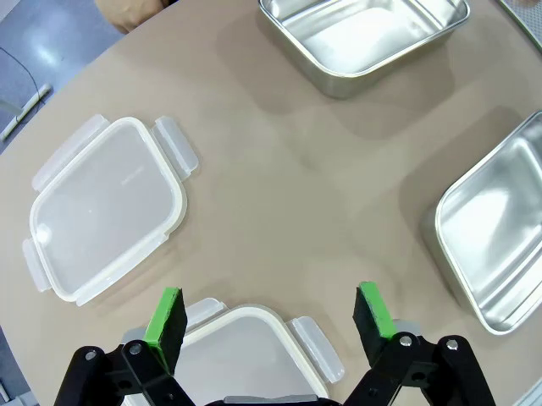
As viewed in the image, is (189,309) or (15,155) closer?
(189,309)

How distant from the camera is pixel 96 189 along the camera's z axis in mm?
270

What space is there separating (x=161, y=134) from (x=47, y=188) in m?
0.151

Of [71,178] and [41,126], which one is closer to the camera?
[71,178]

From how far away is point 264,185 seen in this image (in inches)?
10.14

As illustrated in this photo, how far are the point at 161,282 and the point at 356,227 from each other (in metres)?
0.176

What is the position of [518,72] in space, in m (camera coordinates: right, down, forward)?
(0.284, -0.155, 0.243)

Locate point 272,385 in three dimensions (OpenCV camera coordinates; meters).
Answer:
(0.001, 0.155, 0.237)

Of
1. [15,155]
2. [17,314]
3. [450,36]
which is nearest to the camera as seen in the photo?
[450,36]

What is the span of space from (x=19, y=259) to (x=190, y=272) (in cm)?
23.8

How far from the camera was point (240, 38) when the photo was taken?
27.8 cm

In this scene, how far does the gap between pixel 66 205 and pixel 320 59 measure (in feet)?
0.972

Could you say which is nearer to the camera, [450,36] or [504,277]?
[504,277]

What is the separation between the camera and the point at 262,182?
25.8cm

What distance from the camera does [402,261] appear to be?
23.8 centimetres

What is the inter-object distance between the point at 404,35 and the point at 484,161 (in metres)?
0.166

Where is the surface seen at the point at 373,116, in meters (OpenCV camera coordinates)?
(0.092, -0.081, 0.254)

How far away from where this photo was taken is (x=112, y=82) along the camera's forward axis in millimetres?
290

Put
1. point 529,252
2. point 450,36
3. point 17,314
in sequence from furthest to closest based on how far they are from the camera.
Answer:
1. point 17,314
2. point 450,36
3. point 529,252

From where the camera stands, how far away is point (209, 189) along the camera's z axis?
10.33 inches

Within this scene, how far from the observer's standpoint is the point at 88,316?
263 mm

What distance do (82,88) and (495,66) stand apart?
473mm

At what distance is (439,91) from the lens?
25.1 cm
